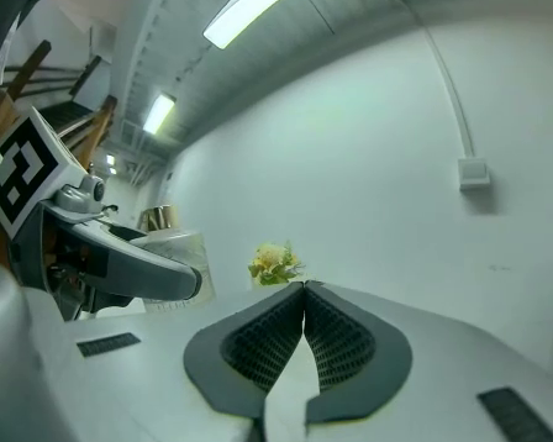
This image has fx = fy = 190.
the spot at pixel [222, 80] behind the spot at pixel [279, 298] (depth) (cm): 136.4
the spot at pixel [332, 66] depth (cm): 75.5
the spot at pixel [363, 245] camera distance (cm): 54.0
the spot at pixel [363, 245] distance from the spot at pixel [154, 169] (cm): 432.2
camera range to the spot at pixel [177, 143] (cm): 268.8
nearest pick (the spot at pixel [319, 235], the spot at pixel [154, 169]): spot at pixel [319, 235]
